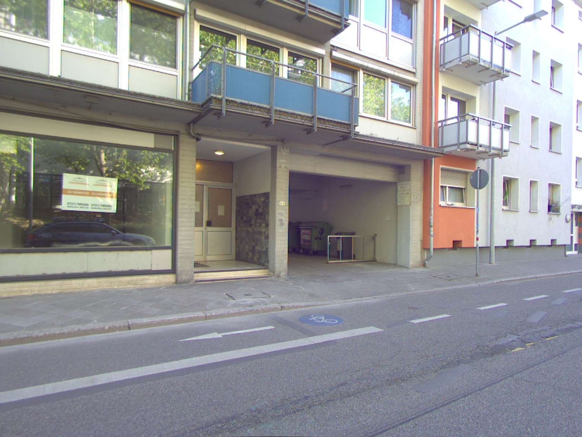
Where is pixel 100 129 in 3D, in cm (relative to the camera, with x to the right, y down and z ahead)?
(-393, -177, 723)

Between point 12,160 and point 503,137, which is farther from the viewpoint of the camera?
point 503,137

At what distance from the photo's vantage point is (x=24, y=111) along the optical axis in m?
6.51

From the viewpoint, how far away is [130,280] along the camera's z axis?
758cm

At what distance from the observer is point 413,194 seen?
490 inches

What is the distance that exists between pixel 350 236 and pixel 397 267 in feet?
6.91

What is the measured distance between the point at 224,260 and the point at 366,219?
594cm

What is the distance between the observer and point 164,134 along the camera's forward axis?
8.00 meters

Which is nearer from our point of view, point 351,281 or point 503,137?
point 351,281

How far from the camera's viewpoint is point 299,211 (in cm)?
1805

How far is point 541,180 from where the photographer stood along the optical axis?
16979 mm

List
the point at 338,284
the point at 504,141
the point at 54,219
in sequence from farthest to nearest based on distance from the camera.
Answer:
the point at 54,219
the point at 504,141
the point at 338,284

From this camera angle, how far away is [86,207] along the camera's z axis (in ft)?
23.4

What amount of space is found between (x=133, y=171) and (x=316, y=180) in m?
8.07

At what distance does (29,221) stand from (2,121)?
13242 mm

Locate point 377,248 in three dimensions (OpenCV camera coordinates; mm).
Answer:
(3236, 1087, 13630)

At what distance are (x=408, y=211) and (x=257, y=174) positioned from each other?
17.9 ft

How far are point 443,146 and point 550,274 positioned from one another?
5169 mm

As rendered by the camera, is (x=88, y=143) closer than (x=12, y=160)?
Yes

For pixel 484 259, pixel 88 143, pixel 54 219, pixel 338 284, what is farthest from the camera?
pixel 54 219

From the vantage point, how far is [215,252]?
1115 centimetres

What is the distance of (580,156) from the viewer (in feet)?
63.4

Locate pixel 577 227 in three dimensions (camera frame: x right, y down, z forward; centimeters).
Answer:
(1515, 46, 1970)
